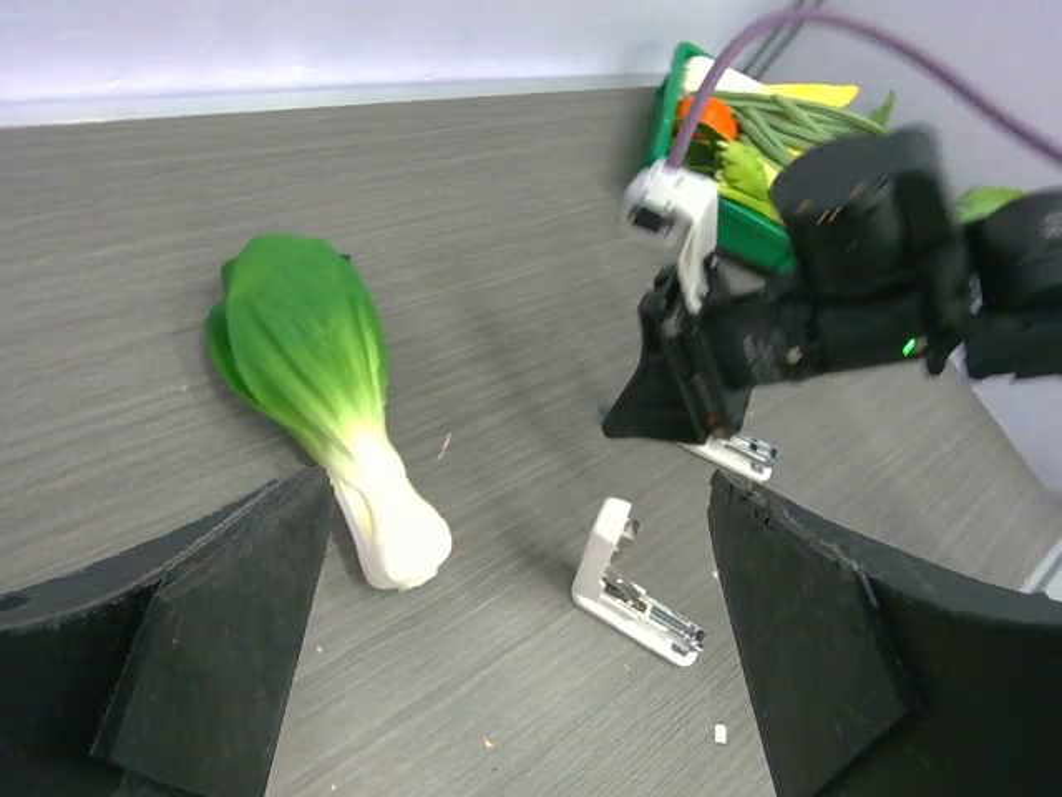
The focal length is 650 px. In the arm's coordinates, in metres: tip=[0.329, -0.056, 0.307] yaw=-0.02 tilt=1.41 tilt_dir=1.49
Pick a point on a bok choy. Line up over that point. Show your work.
Bok choy: at (296, 344)
Going straight down, the gripper lands at: (337, 661)
Gap right in the picture ≈ -0.057 m
Gap up in the picture ≈ 0.168 m
Picture right, in the arm's axes = (cos(yaw), sin(yaw)) = (cos(-0.02), sin(-0.02)) = (1.000, -0.020)
Picture up, in the arm's axes = (-sin(yaw), cos(yaw)) = (0.020, 1.000)
Move = gap right × picture right + gap up × picture up = -0.057 × (1.000, -0.020) + 0.168 × (0.020, 1.000) = (-0.054, 0.169) m
New position = tip + move = (0.329, -0.056) + (-0.054, 0.169) = (0.275, 0.113) m
Length of the move = √((-0.054)² + 0.169²) = 0.177 m
Lined up already (within 0.02 m)? 0.177 ≥ 0.02, so no
